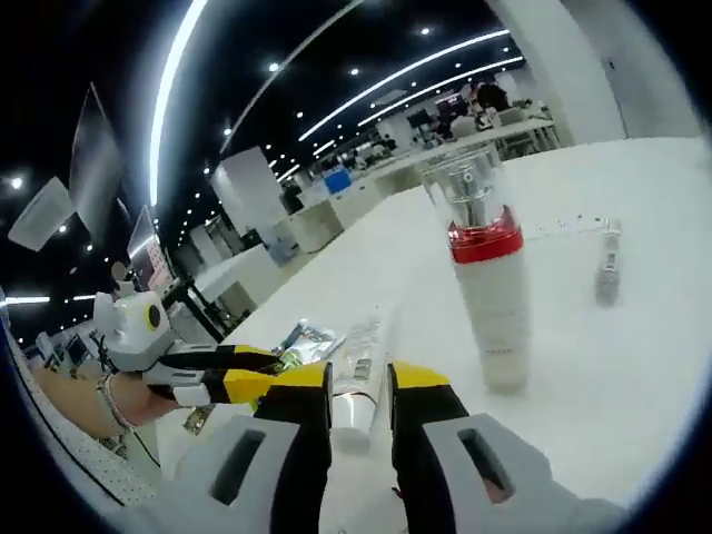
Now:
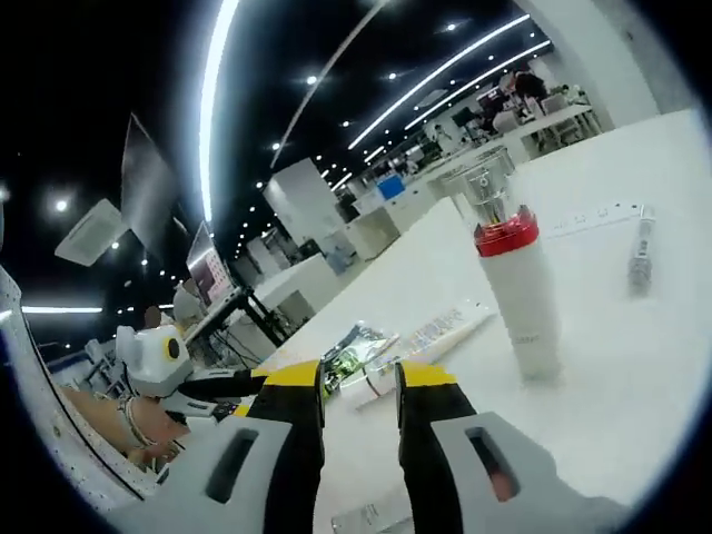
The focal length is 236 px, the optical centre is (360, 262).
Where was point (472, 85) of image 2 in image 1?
[433, 89]
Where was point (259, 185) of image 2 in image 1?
[207, 171]
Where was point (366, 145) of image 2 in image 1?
[317, 138]
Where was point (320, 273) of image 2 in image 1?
[262, 264]
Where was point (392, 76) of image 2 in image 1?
[354, 72]
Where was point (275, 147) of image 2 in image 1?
[226, 133]
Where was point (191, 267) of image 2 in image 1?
[132, 256]
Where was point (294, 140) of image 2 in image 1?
[245, 128]
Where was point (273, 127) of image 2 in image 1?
[227, 112]
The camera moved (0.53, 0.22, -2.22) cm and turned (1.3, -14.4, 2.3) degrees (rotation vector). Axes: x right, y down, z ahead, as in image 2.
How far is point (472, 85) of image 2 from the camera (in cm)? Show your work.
Same point in image 1: (433, 89)
Lens distortion: too large to triangulate
Depth ≈ 383.7 cm
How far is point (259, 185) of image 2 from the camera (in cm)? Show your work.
Same point in image 1: (207, 171)
Lens distortion: too large to triangulate
Depth ≈ 484.3 cm
